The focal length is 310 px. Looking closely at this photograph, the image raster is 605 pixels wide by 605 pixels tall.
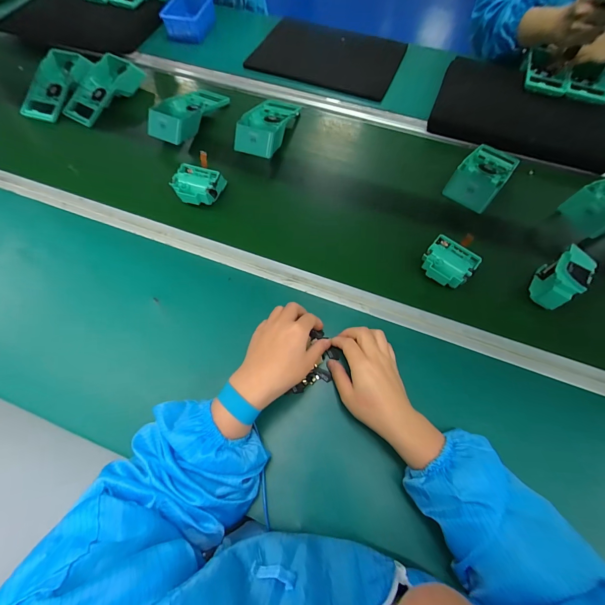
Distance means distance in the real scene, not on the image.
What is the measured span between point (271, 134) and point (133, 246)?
12.50 inches

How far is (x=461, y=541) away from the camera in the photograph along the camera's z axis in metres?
0.319

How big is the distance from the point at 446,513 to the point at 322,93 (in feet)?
2.604

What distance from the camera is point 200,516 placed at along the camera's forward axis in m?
0.318

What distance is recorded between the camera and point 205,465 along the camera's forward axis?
31.3cm

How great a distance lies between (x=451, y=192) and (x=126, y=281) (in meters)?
0.553

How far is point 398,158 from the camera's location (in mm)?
592

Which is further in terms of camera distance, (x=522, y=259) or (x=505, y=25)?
(x=505, y=25)

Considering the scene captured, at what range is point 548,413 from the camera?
1.504ft

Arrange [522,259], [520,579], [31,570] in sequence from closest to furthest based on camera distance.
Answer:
[31,570] → [520,579] → [522,259]

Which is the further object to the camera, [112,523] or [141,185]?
[141,185]

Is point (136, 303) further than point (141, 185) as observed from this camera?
No

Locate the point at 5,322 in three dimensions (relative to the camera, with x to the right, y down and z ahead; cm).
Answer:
(-43.0, 3.0, 45.4)

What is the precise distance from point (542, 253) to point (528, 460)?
1.081 ft

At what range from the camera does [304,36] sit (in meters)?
0.749

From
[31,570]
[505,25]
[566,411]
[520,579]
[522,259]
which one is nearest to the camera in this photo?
[31,570]

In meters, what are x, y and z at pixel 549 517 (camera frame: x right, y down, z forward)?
(0.260, 0.226, 0.329)

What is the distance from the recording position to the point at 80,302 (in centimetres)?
47.3

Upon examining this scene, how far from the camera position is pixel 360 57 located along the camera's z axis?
0.744 metres

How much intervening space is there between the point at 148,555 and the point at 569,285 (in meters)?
0.538

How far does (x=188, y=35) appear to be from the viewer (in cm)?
77.1

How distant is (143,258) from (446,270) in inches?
18.85

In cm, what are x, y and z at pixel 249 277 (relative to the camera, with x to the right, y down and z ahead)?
(-8.4, -4.1, 50.0)
